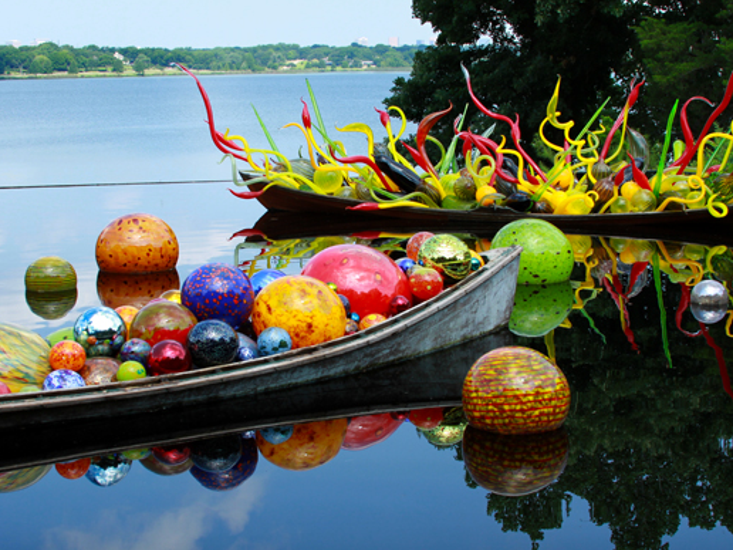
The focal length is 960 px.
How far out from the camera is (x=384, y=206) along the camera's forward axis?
890 cm

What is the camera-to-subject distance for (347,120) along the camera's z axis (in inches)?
2710

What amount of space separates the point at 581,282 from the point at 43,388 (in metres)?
4.16

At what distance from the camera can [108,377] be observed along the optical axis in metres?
4.31

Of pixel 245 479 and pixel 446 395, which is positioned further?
pixel 446 395

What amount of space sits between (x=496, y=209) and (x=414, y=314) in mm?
4209

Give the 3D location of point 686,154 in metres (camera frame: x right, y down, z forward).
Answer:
(2.93, -1.10, 8.75)

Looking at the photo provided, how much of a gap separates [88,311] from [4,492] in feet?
3.85

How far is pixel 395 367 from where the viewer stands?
4.90 metres

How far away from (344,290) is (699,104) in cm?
1325

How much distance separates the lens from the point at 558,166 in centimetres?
886

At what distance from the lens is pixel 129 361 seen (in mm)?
4296

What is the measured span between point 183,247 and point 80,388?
4.94 metres

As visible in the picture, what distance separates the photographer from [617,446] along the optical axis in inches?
151

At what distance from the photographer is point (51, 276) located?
22.9ft

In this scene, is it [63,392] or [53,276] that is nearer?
[63,392]

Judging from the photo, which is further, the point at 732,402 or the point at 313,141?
the point at 313,141

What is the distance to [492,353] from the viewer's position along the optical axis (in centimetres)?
408

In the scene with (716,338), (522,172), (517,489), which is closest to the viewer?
(517,489)

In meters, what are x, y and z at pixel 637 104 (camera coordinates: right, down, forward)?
(5.30, -3.34, 18.78)

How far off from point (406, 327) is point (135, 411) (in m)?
1.38

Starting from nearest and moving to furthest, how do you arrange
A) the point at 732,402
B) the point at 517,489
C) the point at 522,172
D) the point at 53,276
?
the point at 517,489
the point at 732,402
the point at 53,276
the point at 522,172

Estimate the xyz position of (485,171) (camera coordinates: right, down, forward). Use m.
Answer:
(1.18, -1.03, 9.53)
